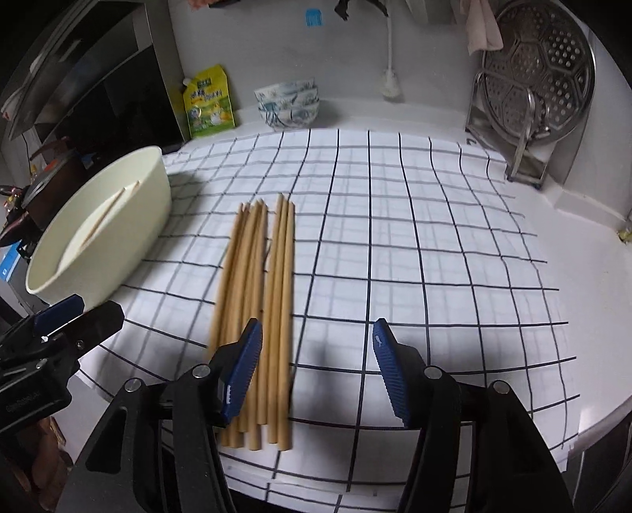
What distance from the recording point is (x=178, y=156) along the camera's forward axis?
40.3 centimetres

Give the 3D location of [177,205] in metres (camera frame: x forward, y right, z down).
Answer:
(0.301, -0.201, -0.092)

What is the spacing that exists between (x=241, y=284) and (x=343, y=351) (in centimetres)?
10.1

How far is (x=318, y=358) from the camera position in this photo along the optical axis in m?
0.163

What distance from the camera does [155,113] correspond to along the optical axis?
0.398m

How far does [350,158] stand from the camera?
323mm

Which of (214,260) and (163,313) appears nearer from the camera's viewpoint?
(163,313)

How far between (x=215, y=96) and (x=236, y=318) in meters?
0.535

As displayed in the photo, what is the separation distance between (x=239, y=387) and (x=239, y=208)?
0.749 ft

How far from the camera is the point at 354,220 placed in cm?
24.4

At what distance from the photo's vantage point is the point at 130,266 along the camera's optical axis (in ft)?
0.704

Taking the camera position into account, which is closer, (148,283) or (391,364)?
(391,364)

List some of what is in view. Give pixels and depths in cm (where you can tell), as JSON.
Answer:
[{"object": "dark pot", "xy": [44, 186]}, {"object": "bowl", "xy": [130, 229], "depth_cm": 19.8}]

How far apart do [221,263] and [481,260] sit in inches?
10.04

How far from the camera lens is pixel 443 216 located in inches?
9.36

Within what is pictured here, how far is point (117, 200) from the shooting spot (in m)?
0.307

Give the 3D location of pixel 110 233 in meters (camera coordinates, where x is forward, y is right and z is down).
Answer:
(0.172, -0.202, -0.036)

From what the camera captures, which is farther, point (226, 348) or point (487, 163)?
point (487, 163)
